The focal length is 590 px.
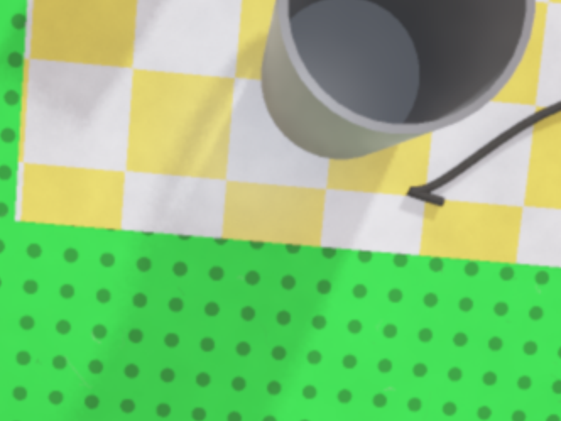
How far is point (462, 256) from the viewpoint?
31.2 centimetres

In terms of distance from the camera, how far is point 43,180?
294 mm

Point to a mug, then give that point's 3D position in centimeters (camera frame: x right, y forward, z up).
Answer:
[392,5], at (5.3, 29.5, 9.7)

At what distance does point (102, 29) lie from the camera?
0.296 m

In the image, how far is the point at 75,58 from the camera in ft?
0.967

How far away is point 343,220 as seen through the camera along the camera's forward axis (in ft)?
1.007

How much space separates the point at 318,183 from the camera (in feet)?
1.003

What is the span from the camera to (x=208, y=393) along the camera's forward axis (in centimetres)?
30.2
